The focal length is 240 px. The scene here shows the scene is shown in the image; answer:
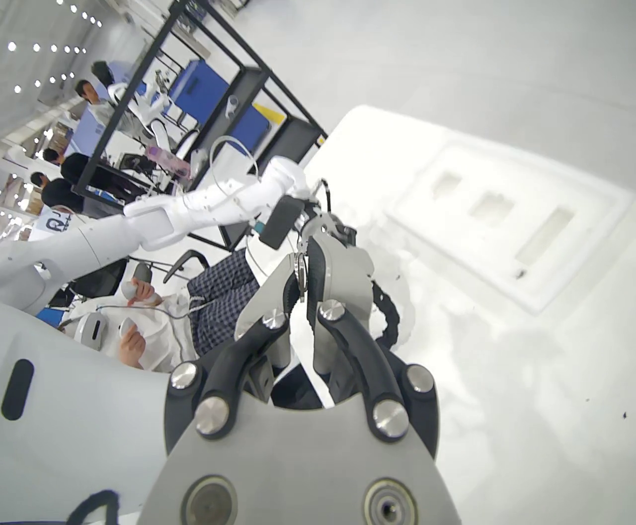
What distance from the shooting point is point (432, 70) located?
1353mm

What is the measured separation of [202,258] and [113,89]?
200.8 centimetres

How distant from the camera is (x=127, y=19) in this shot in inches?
169.92

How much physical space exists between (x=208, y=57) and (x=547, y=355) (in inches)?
212.19

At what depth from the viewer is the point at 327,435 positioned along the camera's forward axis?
0.053m

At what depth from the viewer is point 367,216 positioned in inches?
21.80

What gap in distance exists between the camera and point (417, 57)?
4.760 ft

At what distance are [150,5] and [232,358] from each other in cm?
722.0

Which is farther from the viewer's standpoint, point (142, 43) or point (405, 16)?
point (142, 43)

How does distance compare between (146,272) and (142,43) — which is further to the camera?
(142,43)

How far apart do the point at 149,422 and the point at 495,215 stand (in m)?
0.621

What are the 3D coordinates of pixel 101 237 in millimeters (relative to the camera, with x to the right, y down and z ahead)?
(-406, -32, 443)

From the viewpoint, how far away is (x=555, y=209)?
1.046ft

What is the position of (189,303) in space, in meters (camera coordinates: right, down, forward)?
(-0.484, 0.196, 0.936)

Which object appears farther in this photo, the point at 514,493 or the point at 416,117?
the point at 416,117

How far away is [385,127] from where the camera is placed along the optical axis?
598 mm

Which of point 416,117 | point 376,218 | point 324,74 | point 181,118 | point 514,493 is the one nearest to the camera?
point 514,493

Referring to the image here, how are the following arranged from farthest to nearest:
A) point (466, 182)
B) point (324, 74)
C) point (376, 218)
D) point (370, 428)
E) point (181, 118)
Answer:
point (181, 118)
point (324, 74)
point (376, 218)
point (466, 182)
point (370, 428)

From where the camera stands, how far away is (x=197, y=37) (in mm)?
4074

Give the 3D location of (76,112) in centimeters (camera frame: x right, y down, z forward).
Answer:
(-450.9, -273.2, 417.6)

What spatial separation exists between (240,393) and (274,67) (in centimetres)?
361.2

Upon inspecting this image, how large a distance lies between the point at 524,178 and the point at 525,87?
1117 mm

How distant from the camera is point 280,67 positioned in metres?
2.704
